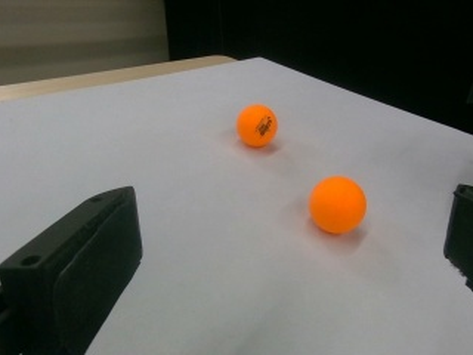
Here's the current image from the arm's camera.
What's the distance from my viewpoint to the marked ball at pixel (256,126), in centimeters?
29.6 cm

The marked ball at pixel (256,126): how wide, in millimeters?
38 mm

